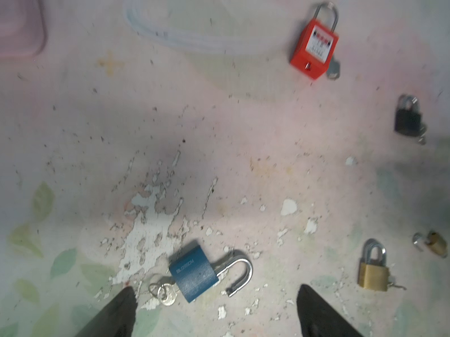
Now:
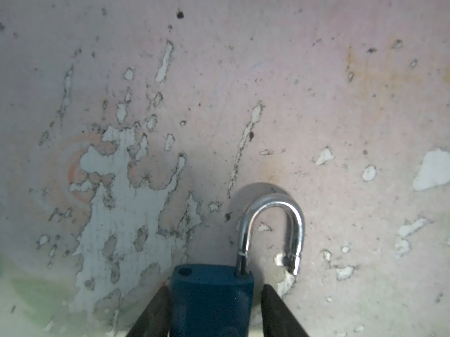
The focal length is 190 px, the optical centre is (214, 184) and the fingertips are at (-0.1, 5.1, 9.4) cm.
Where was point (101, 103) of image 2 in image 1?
[145, 173]
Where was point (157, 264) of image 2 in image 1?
[165, 253]
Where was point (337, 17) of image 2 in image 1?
[245, 147]
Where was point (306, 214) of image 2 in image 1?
[237, 226]
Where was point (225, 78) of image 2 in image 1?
[201, 166]
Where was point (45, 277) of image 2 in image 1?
[102, 263]
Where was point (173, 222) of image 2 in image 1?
[175, 230]
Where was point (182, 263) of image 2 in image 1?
[178, 252]
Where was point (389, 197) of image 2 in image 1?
[271, 218]
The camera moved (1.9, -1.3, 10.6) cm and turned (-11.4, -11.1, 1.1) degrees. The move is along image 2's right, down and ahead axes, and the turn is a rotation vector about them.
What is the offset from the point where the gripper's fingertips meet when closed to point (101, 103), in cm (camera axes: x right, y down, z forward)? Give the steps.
In image 1: (145, 173)
Lens distortion: small
Without the rotation = (145, 173) rotated by (11.4, 11.1, -1.1) degrees = (183, 137)
Shift in x = 183 - 101 = 82 px
Pixels from centre = 183 - 214 = -31 px
Depth = (focal length * move right - pixels from centre * move ahead) / shift = (190 * 1.9 - (-31) * 10.6) / 82 = (361 - (-328.6)) / 82 = 689.6 / 82 = 8.4 cm
Right of the camera: about -5.0 cm
Down from the camera: about -3.4 cm
Offset = (right, down, depth) - fingertips = (-5.0, -3.4, 8.4) - (-0.1, 5.1, 9.4) = (-4.9, -8.5, -1.0) cm
Would the fingertips close on that exact spot? no
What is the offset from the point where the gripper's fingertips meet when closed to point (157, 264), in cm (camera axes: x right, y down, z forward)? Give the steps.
In image 1: (165, 253)
Lens distortion: small, but non-square pixels can throw off triangulation
Depth: about 9.5 cm
Right of the camera: about -2.9 cm
Down from the camera: about 3.7 cm
Offset = (right, down, depth) - fingertips = (-2.9, 3.7, 9.5) - (-0.1, 5.1, 9.4) = (-2.8, -1.4, 0.1) cm
Would the fingertips close on that exact spot? maybe
